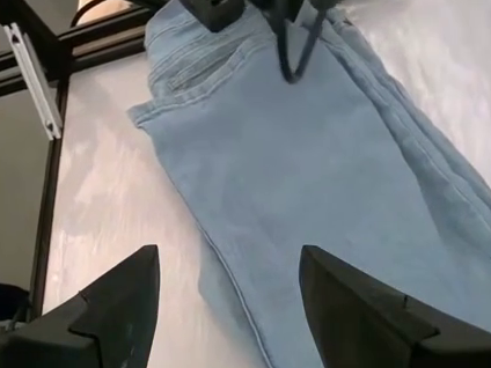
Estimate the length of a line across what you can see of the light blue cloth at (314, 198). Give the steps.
Actual size: about 24.1 cm
Edges: (214, 253), (438, 131)
Size in pixels = sqrt((438 - 214)^2 + (253 - 131)^2) = 255 px
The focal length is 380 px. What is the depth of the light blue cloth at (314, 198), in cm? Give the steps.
Distance from the camera = focal length * actual size / size in pixels = 380 * 24.1 / 255 = 35.9 cm
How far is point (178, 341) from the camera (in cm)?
36.2
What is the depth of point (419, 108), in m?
0.37
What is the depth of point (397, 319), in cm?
6.5
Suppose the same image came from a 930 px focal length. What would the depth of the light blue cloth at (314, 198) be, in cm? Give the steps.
Distance from the camera = focal length * actual size / size in pixels = 930 * 24.1 / 255 = 87.9 cm
